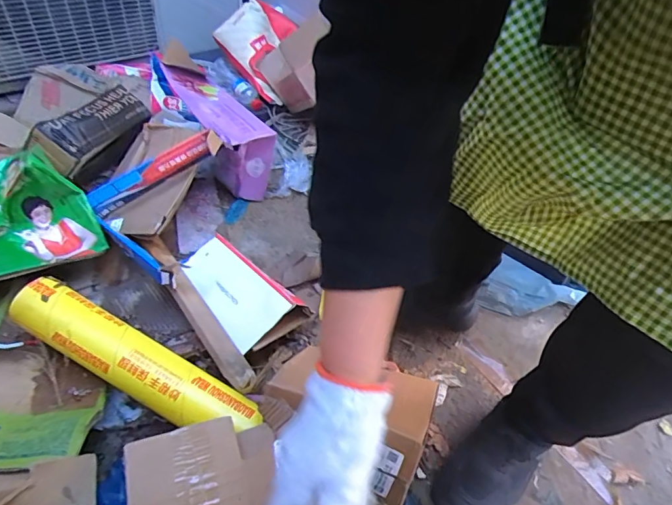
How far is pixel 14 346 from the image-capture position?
743 mm

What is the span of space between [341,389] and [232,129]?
2.808 ft

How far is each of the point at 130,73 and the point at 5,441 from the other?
1.235 metres

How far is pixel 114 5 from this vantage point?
137.0cm

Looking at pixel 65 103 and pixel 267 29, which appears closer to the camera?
pixel 65 103

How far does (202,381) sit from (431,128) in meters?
0.532

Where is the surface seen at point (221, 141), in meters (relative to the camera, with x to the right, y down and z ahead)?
(-0.238, -0.231, 0.949)

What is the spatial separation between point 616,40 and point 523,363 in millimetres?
665

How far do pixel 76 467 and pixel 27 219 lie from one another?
1.670ft

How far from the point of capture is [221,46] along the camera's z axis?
1544 mm

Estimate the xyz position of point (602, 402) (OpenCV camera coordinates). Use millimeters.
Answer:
(315, 177, 522)

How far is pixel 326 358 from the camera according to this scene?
322mm

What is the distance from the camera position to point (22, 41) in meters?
1.261

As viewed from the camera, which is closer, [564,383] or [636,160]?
[636,160]

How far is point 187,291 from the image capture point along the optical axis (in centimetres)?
83.4

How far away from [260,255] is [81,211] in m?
0.361

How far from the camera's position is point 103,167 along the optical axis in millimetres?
1099

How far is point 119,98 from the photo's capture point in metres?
1.032

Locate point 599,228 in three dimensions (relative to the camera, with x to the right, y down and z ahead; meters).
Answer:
(0.269, -0.024, 0.453)

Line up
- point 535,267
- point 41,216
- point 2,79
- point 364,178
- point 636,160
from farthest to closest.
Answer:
point 2,79, point 535,267, point 41,216, point 636,160, point 364,178

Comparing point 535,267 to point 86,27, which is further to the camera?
point 86,27

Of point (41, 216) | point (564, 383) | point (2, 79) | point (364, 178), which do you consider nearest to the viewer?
point (364, 178)

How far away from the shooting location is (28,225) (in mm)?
849
